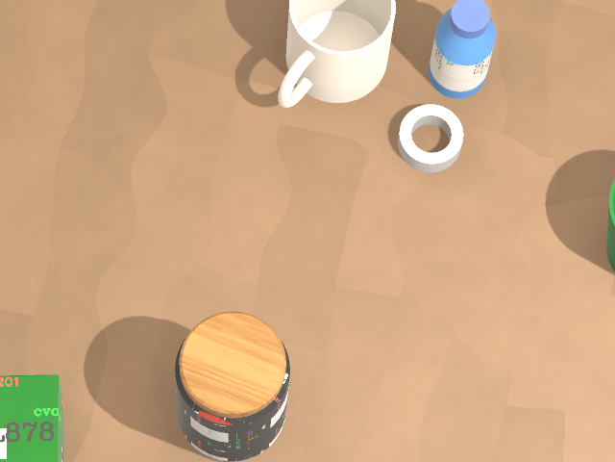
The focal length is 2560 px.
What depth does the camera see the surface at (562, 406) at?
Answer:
About 199 centimeters.
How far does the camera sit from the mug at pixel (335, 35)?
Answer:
About 208 centimeters.
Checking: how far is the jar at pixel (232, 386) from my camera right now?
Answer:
About 185 centimeters.
